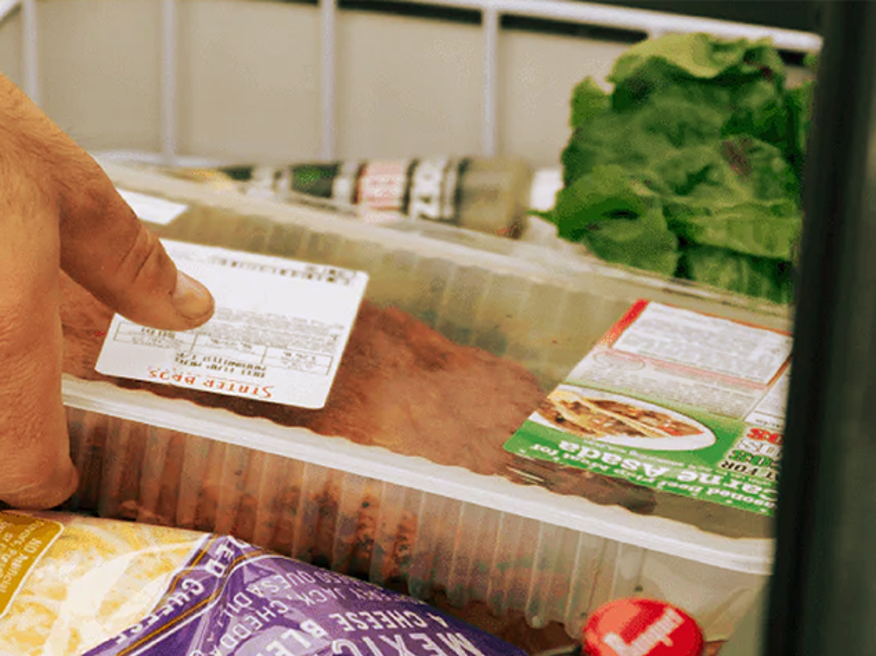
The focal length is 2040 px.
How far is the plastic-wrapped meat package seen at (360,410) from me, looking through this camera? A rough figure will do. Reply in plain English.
61 centimetres.
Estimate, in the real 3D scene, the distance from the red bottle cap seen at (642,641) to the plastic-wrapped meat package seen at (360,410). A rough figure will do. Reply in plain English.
It comes to 17 centimetres.
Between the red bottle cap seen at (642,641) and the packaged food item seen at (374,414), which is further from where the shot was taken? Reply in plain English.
I'd go with the packaged food item.
